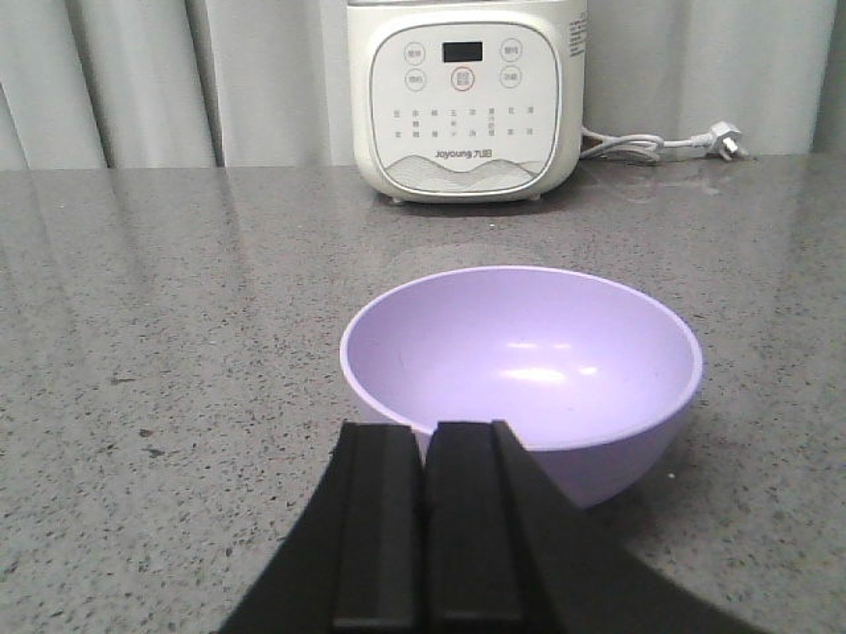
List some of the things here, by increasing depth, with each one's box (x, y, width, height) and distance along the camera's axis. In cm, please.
- purple bowl: [340, 265, 363, 242], 29.3 cm
- white rice cooker: [348, 0, 239, 202], 51.4 cm
- white power cord: [580, 122, 168, 42], 67.1 cm

